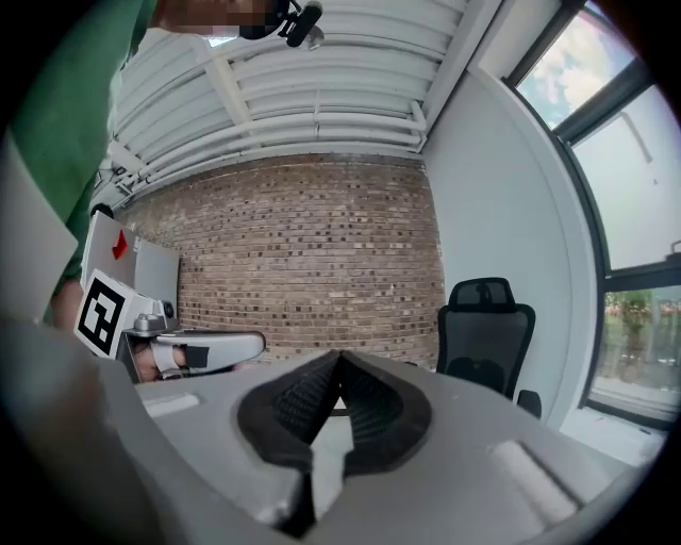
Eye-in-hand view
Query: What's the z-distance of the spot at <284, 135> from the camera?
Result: I'd say 1.16 meters.
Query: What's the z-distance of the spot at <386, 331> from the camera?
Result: I'd say 1.27 meters.
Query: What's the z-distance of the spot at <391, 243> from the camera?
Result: I'd say 1.35 meters.
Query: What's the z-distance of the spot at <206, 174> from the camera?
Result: I'd say 1.39 meters.
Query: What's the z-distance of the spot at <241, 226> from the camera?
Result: I'd say 1.33 meters.
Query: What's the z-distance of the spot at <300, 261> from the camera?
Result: I'd say 1.31 meters.
